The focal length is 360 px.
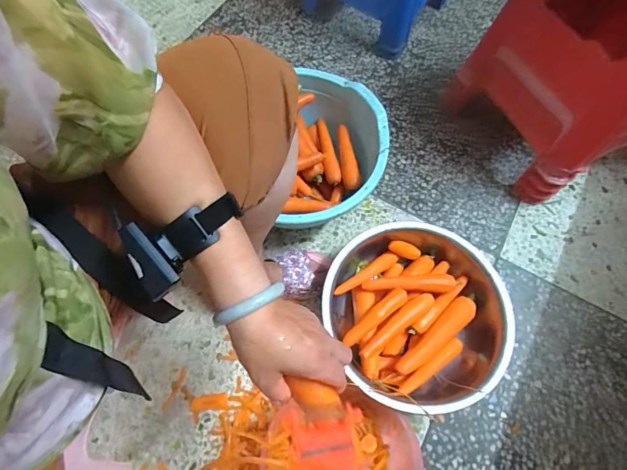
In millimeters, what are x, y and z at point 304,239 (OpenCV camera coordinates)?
(-21, 10, 814)

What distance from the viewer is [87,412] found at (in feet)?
1.137

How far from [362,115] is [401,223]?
9.81 inches

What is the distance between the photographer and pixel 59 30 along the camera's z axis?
0.221 m

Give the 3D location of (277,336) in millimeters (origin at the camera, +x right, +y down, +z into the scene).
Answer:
(-32, 90, 324)

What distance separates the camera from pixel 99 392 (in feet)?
1.166

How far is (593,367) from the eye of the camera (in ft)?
2.414

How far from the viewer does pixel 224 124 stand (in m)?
0.372

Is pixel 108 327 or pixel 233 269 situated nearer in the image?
pixel 233 269

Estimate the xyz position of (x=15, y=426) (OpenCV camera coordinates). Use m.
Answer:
(-0.235, 0.152, 0.286)

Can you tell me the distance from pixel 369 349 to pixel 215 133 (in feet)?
1.462

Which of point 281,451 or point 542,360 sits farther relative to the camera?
point 542,360

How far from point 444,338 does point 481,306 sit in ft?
0.365

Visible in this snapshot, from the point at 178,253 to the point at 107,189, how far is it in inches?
4.42

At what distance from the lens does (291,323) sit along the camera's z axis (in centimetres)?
33.7

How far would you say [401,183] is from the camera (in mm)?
883

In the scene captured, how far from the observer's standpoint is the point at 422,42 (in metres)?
1.063

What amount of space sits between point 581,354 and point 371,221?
50.5 cm

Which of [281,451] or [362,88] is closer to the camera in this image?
[281,451]

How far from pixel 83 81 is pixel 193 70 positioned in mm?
133

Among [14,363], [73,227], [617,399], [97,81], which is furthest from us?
[617,399]

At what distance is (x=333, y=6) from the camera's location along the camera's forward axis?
1.072m

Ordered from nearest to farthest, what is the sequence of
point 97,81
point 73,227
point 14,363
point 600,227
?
1. point 14,363
2. point 97,81
3. point 73,227
4. point 600,227
